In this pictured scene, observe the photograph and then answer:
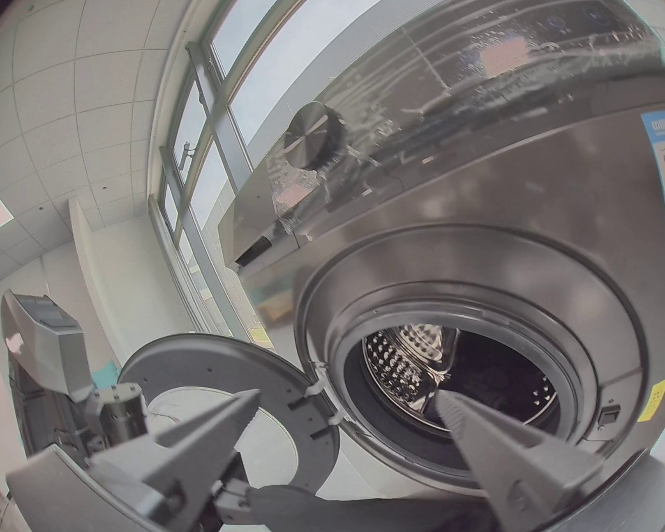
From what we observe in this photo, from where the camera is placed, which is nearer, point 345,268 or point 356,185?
point 356,185

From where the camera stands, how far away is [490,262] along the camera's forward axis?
5.06 inches

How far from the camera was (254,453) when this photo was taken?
0.242 m

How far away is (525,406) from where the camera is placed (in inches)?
8.38

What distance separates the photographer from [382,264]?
0.616ft

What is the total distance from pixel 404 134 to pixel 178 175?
10.347ft

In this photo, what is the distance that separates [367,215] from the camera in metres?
0.173

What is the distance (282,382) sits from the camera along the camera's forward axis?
0.299m

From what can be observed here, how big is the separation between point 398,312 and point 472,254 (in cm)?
8.6

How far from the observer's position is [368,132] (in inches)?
5.55

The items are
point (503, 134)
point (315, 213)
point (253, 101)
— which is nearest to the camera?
point (503, 134)

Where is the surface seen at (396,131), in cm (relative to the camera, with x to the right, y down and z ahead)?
(4.2, -9.1, 12.7)

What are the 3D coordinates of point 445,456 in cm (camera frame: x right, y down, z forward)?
(18.6, 31.3, 24.3)

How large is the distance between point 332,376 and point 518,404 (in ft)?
1.032

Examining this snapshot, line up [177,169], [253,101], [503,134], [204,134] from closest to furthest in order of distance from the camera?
[503,134] → [253,101] → [204,134] → [177,169]

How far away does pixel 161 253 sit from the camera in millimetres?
3114

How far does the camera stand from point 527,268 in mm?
111

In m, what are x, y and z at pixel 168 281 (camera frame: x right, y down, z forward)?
(-2.750, 0.218, 3.077)

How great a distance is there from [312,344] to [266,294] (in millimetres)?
107

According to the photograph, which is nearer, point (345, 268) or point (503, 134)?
point (503, 134)

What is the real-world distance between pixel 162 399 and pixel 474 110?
51.3 centimetres

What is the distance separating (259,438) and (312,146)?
1.287 feet

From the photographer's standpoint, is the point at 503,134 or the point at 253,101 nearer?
the point at 503,134
